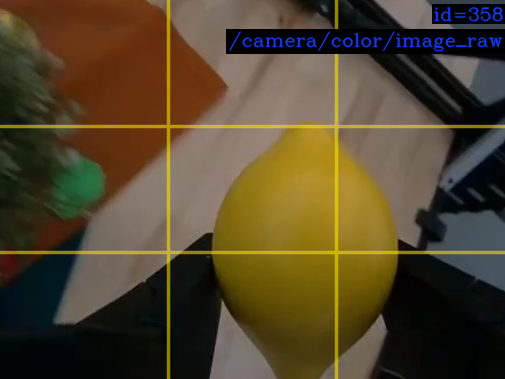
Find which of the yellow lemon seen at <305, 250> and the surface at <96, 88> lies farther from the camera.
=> the surface at <96, 88>
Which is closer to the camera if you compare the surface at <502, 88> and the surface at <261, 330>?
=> the surface at <261, 330>
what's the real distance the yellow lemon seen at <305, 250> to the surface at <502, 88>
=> 802 millimeters
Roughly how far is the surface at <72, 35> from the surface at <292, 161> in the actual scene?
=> 404 millimeters
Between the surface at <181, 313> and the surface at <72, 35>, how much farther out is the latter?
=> 336 millimeters
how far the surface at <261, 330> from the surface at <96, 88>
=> 385 millimeters
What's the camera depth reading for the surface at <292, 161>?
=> 85 millimeters
